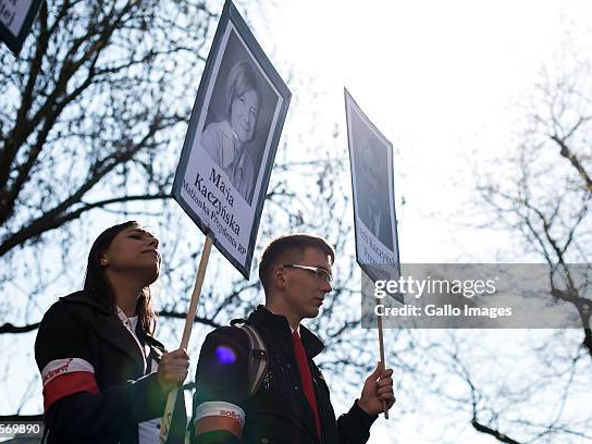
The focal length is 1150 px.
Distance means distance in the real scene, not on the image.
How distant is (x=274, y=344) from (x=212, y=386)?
406mm

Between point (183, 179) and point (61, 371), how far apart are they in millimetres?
843

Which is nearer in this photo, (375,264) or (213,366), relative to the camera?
(213,366)

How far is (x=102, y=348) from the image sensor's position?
4.12 meters

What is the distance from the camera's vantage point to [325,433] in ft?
14.7

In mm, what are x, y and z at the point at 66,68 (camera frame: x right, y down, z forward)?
(-2269, -1526, 11425)

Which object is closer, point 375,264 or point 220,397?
point 220,397

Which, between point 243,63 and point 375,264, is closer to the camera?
point 243,63

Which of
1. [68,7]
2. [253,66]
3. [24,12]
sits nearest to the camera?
[24,12]

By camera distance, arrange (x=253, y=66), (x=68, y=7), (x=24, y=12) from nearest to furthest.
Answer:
1. (x=24, y=12)
2. (x=253, y=66)
3. (x=68, y=7)

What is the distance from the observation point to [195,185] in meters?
4.37

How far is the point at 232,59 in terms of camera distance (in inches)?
189

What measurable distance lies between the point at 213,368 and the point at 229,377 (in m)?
0.07

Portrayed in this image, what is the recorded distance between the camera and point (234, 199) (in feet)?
15.7

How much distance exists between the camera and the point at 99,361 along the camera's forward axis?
4093 millimetres

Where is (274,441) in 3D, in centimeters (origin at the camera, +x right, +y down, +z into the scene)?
(-8, 81, 428)

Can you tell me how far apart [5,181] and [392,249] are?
5.70 m

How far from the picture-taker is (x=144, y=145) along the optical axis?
11961 millimetres

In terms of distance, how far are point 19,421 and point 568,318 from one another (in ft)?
25.9

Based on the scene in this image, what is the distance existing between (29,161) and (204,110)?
692 cm

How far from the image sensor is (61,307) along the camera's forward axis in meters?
4.17

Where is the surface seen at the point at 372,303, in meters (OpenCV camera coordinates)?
(0.87, 0.92, 13.07)

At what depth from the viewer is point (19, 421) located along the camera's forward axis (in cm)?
969
